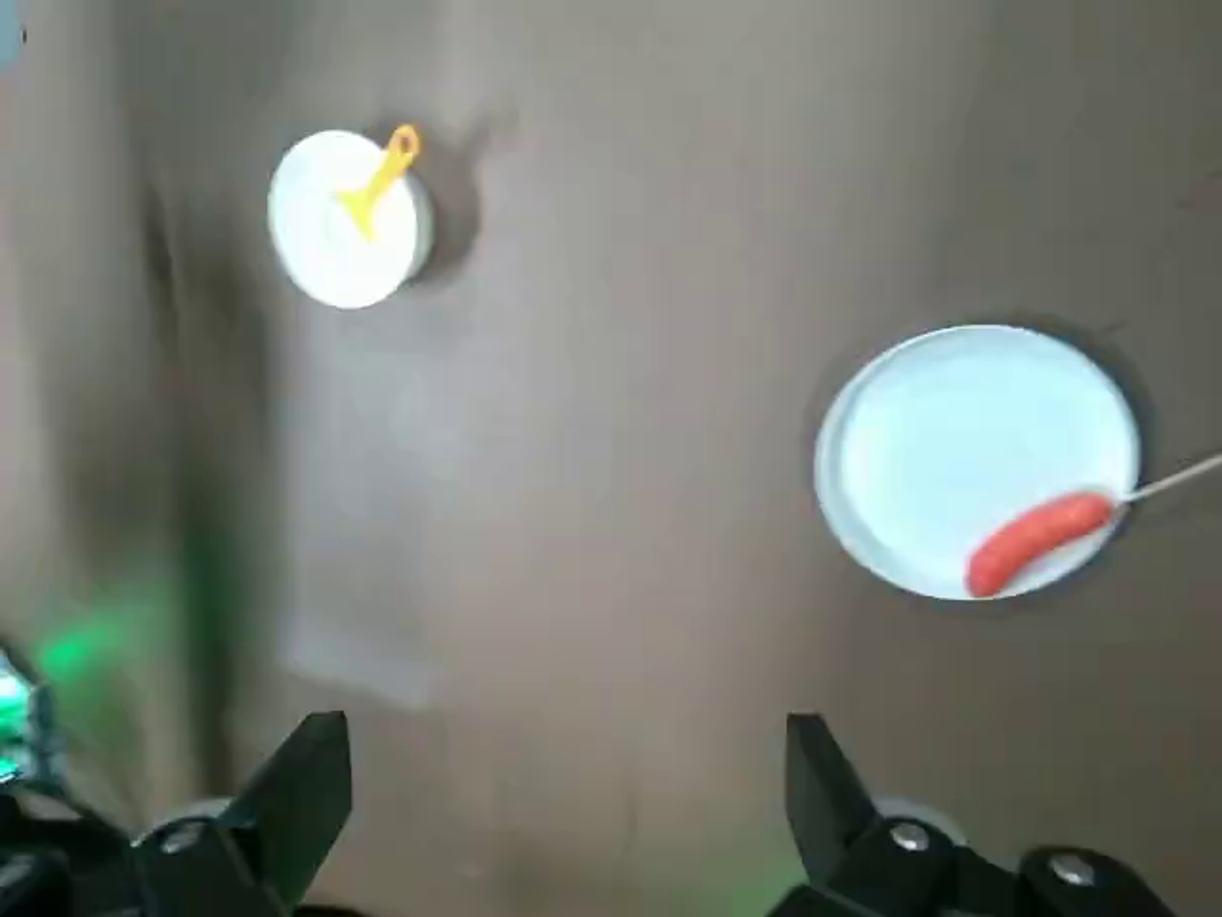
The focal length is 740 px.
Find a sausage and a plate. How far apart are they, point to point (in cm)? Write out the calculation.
Sausage: pixel (1075, 514), depth ≈ 44.7 cm
Plate: pixel (969, 425), depth ≈ 47.3 cm
Difference in the image plane ≈ 7.7 cm
Depth difference = 47.3 − 44.7 = 2.6 cm
Distance = √(difference in the image plane² + depth difference²) = √(7.7² + 2.6²) = 8.1 cm
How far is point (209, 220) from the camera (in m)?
0.604
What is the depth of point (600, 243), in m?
0.513
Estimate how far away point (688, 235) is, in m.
0.495
